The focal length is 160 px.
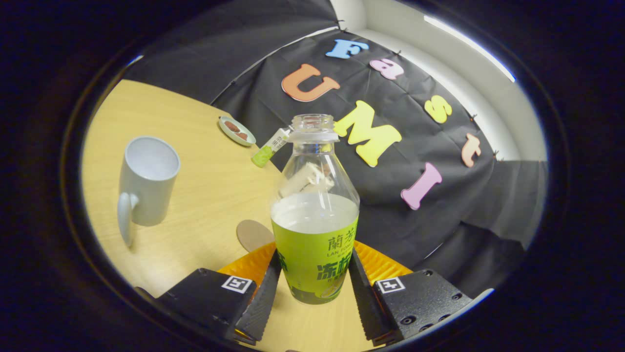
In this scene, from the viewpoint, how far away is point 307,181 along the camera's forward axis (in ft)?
0.303

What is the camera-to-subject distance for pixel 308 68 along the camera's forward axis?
2.385 feet

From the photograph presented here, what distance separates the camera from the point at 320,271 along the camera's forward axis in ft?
0.303

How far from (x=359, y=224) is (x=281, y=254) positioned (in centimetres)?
69.9

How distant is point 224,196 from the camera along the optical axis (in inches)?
12.15

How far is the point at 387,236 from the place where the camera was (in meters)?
0.695

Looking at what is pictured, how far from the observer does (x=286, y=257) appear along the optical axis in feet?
0.319

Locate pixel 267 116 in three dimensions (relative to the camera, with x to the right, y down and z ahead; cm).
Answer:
(-26.3, -38.4, 75.3)

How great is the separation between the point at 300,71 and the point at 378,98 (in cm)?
50.4

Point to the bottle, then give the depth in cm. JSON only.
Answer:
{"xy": [315, 220], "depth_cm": 8.7}

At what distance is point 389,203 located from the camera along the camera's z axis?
2.334ft

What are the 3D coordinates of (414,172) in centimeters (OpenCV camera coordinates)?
(49.9, -3.7, 69.4)

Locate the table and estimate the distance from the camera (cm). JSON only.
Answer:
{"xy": [205, 195], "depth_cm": 25.3}

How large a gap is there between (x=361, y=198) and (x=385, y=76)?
2.893 ft

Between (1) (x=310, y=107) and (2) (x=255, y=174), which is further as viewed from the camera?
(1) (x=310, y=107)

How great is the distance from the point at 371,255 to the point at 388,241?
73.2 cm

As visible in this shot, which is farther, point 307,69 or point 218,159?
point 307,69

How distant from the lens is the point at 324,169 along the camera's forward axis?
95 mm

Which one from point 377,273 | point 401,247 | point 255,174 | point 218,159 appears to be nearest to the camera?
point 377,273
